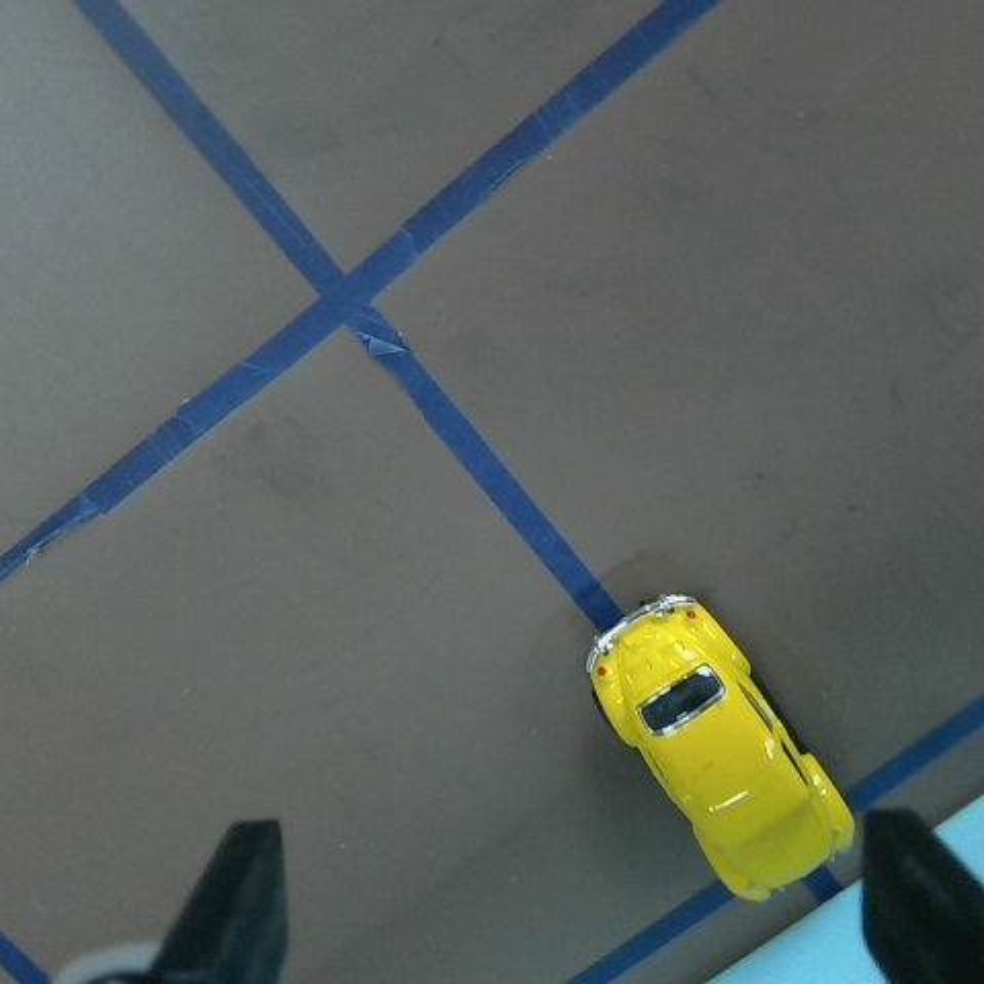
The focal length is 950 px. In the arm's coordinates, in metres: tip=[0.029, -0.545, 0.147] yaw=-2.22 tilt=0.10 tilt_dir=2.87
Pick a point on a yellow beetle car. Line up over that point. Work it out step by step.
Yellow beetle car: pixel (677, 691)
Going straight down, the gripper lands at: (518, 590)
Error right in the picture: about 0.045 m
Error up in the picture: about -0.023 m
Picture right, in the arm's axes = (cos(yaw), sin(yaw)) = (cos(-2.22), sin(-2.22)) = (-0.605, -0.797)
Picture up, in the arm's axes = (-sin(yaw), cos(yaw)) = (0.797, -0.605)
Move = error right * picture right + error up * picture up = 0.045 * (-0.605, -0.797) + (-0.023) * (0.797, -0.605) = (-0.046, -0.022) m
Target = tip + move = (0.029, -0.545) + (-0.046, -0.022) = (-0.017, -0.567) m
Length of the move = sqrt((-0.046)^2 + (-0.022)^2) = 0.051 m
Lined up before the move (within 0.02 m)? 0.051 >= 0.02, so no
